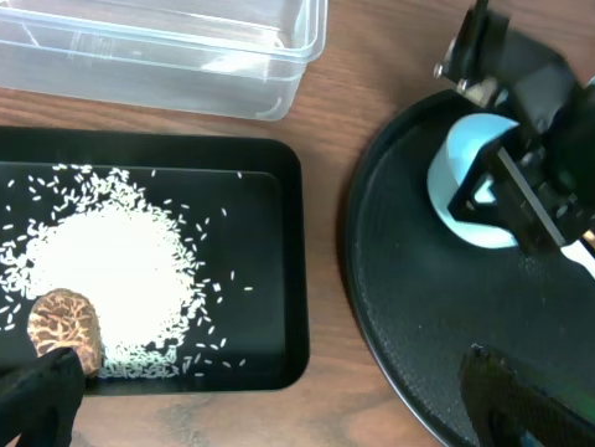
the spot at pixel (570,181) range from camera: 22.0 cm
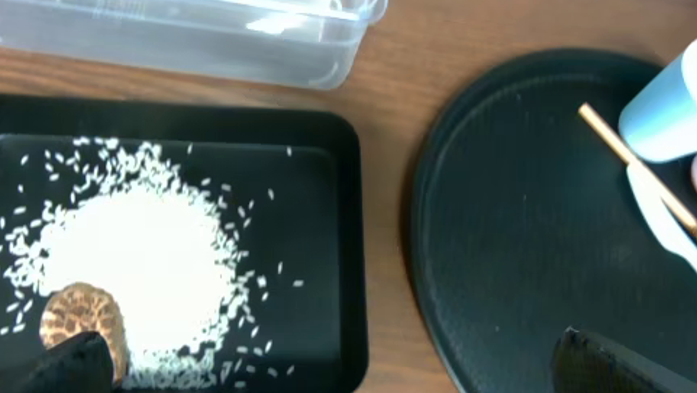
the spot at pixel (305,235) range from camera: 33.1 cm
